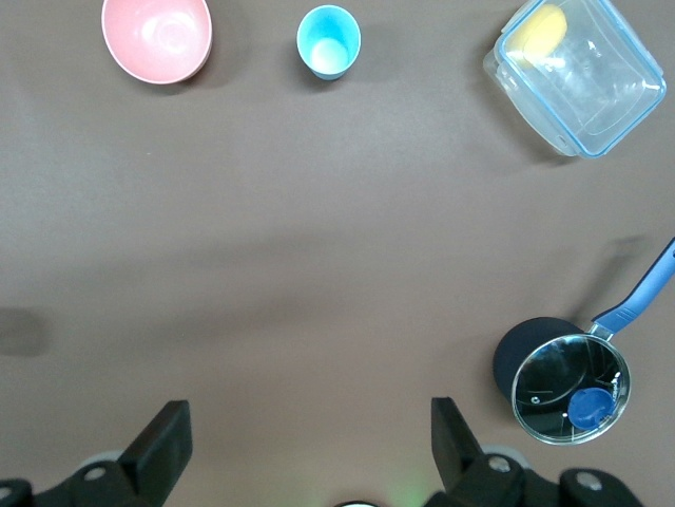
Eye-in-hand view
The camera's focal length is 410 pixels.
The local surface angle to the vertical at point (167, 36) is 88°.
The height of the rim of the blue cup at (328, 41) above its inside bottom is 56 mm.
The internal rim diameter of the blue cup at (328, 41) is 71 mm.
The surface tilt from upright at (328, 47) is 85°.
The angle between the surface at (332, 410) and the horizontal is 0°.
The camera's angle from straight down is 11°.
